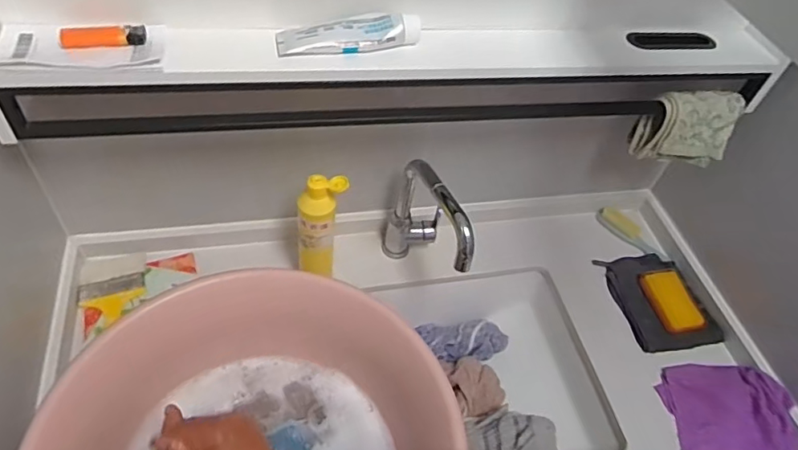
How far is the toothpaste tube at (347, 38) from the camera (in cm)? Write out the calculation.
Edge pixels: (276, 46), (420, 25)
Physical size ≈ 16.9 cm
Size in pixels = sqrt((420 - 276)^2 + (46 - 25)^2) = 146 px
Focal length ≈ 540 px
Depth = focal length * physical size / size in pixels = 540 * 16.9 / 146 = 62.5 cm
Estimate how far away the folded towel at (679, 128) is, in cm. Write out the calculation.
Edge pixels: (633, 128), (735, 128)
Physical size ≈ 15.0 cm
Size in pixels = 735 - 633 = 102 px
Depth = focal length * physical size / size in pixels = 540 * 15.0 / 102 = 79.4 cm
